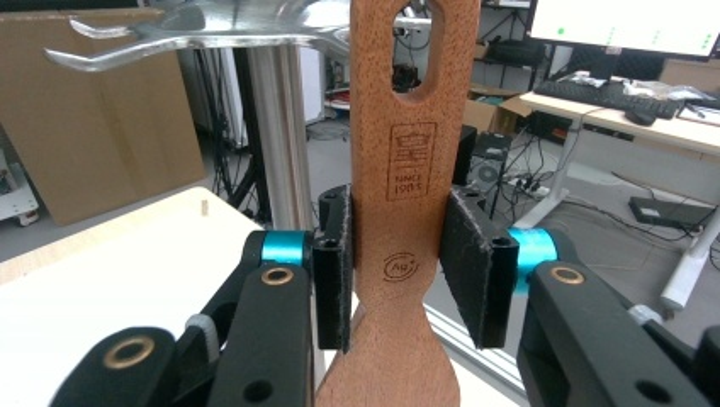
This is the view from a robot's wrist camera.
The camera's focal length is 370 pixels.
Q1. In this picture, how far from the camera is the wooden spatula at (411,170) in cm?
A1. 8.8 cm

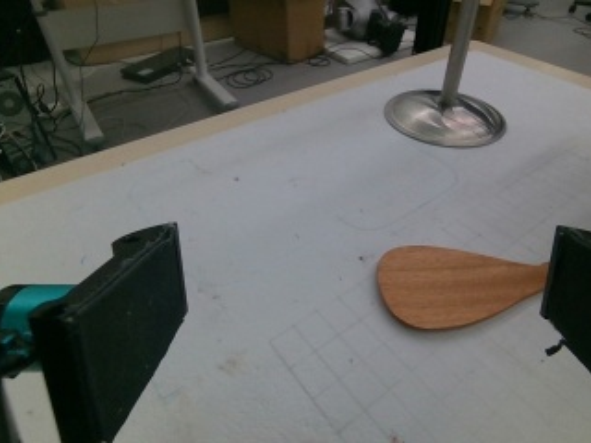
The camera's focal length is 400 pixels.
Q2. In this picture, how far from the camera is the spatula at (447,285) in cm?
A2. 28.9 cm

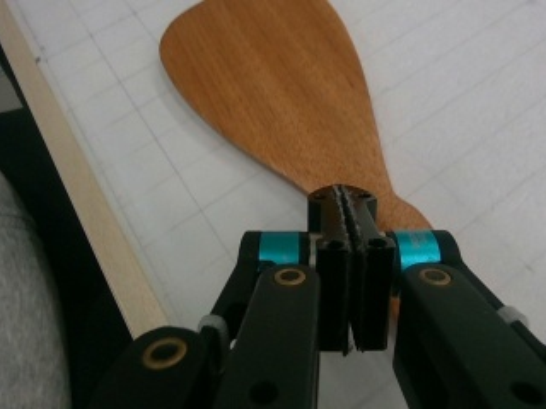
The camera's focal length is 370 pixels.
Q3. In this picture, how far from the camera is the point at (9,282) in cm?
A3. 22.1 cm

